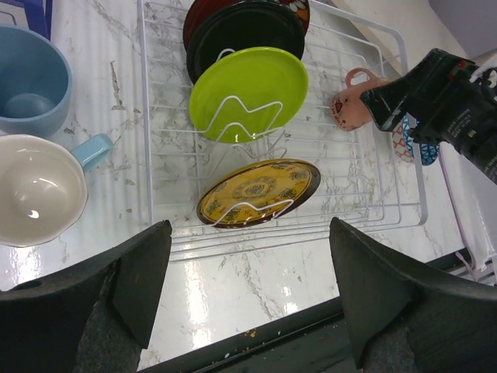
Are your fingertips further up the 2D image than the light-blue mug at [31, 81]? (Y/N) N.
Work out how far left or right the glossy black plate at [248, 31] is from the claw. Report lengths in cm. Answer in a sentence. The lateral offset of the glossy black plate at [248, 31] from the gripper fingertips is 0.2 cm left.
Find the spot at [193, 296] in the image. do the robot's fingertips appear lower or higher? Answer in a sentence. The robot's fingertips are higher in the image.
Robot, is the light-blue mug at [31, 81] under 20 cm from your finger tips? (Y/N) N.
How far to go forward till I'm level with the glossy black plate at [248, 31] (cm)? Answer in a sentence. The approach-axis offset between the TCP and the glossy black plate at [248, 31] is 27.6 cm.
